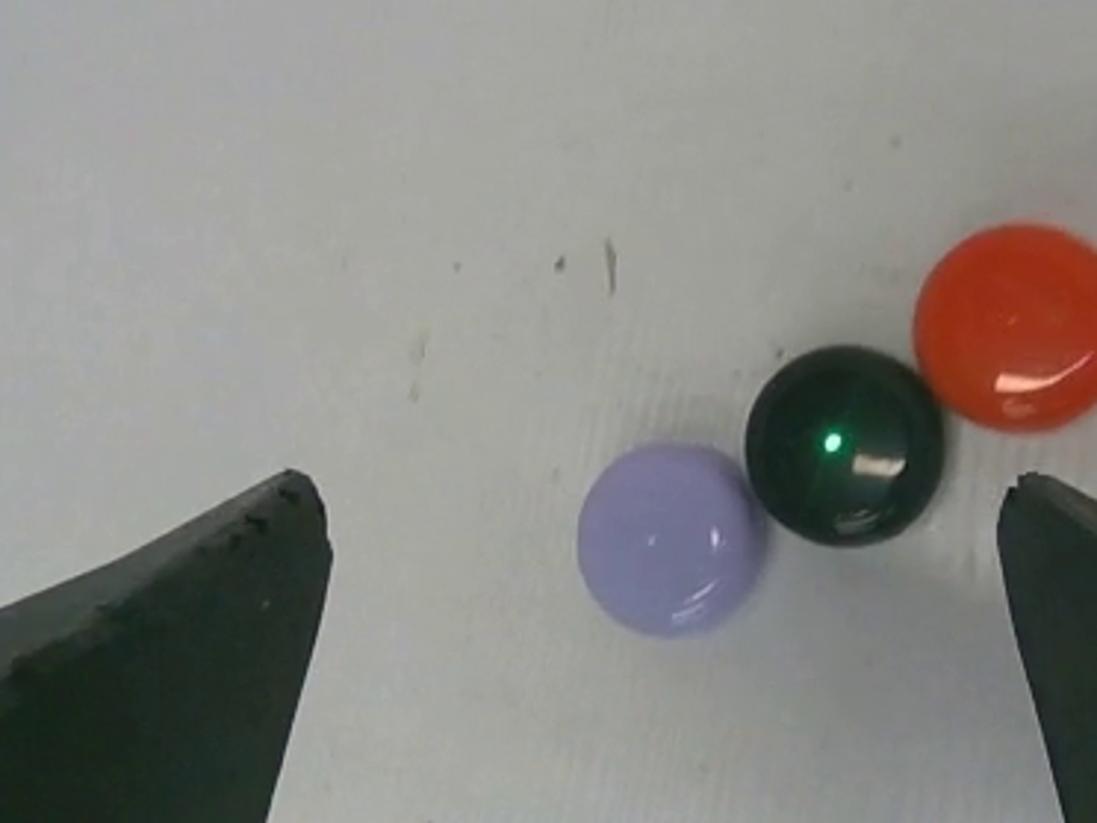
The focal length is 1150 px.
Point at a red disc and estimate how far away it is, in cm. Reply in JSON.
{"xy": [1021, 314], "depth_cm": 25.9}
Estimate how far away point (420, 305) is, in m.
0.349
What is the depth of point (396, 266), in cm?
35.5
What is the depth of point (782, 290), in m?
0.304
